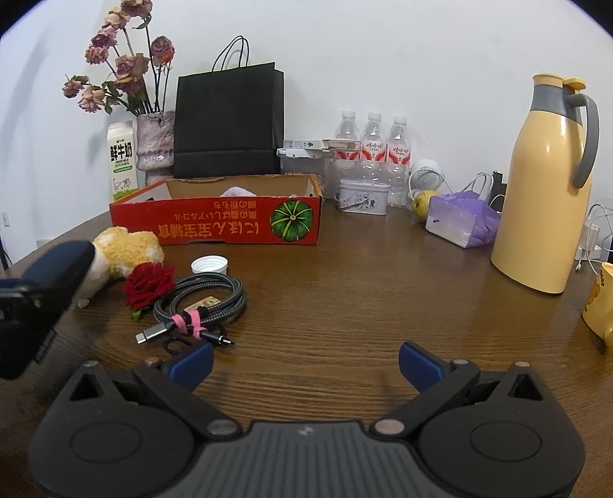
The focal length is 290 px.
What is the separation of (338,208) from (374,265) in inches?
10.31

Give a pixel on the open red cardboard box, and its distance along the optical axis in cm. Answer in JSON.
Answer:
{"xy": [214, 226], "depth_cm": 37.8}

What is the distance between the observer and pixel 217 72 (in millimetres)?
495

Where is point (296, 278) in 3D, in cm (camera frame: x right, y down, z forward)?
(-1.2, 0.2, 31.4)

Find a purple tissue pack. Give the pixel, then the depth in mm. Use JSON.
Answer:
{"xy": [459, 222], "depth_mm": 425}

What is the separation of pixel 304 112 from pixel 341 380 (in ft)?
2.10

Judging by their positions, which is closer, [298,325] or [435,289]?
[298,325]

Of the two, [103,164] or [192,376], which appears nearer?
[192,376]

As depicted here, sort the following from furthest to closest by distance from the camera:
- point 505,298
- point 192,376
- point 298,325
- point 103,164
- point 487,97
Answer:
point 103,164, point 487,97, point 505,298, point 298,325, point 192,376

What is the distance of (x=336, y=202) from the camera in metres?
0.58

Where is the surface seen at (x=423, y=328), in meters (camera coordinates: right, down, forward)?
(0.104, 0.047, 0.237)

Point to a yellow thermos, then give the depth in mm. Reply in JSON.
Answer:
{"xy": [544, 191], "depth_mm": 258}

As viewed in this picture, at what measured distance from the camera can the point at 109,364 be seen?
17.5 centimetres

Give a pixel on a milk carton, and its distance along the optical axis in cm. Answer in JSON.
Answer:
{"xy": [122, 161], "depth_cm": 55.5}

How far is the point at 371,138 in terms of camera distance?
2.003 feet

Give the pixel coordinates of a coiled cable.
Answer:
[203,302]

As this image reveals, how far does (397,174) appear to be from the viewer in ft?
2.00

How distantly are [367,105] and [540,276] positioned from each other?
537 mm

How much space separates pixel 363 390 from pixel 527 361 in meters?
0.16

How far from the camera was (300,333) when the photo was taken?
0.23 meters

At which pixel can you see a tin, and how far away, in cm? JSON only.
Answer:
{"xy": [362, 199], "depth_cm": 56.4}

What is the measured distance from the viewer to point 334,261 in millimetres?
357

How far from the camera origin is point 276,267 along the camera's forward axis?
1.104ft
